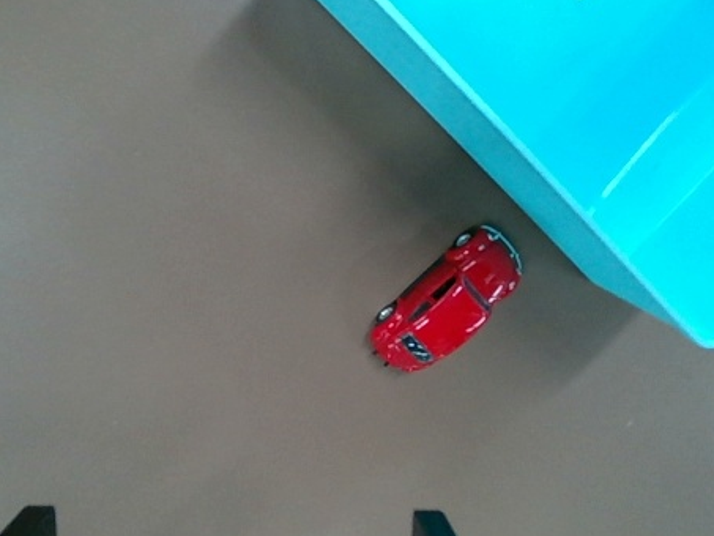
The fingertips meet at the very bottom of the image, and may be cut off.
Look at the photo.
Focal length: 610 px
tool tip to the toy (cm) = 24.8
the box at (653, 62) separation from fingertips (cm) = 39.7
